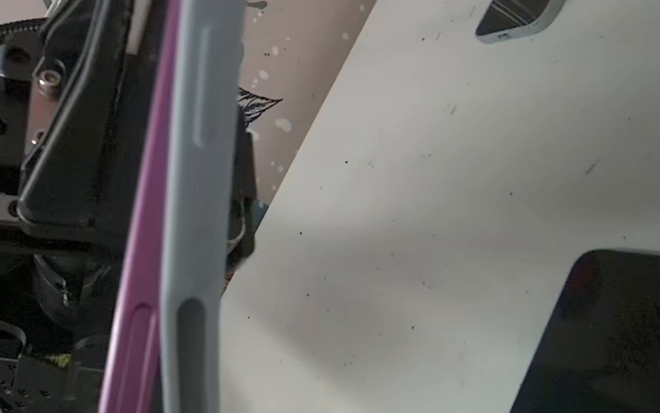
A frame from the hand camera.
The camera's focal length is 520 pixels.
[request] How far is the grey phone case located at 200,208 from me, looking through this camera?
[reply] 6.9 centimetres
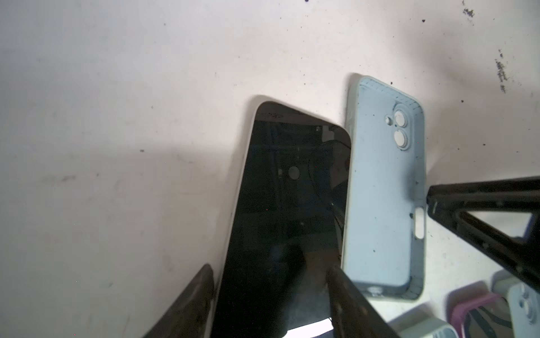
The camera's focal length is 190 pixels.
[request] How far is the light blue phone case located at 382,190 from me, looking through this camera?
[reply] 14.9 centimetres
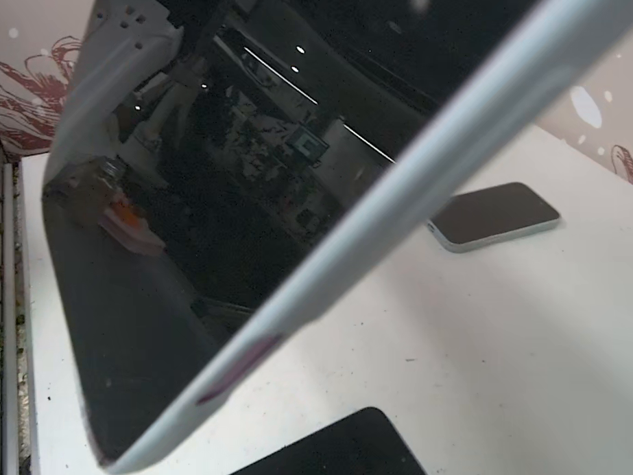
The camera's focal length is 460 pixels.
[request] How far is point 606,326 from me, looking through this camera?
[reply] 44.2 centimetres
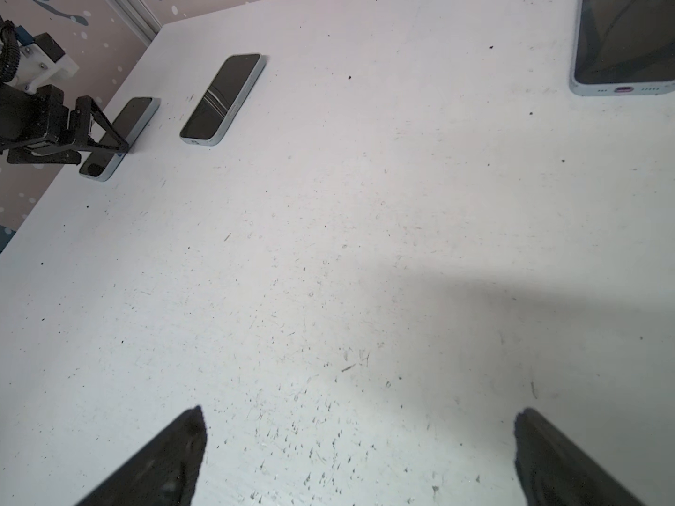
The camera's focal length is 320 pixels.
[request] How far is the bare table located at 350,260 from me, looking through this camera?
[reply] 27.1 centimetres
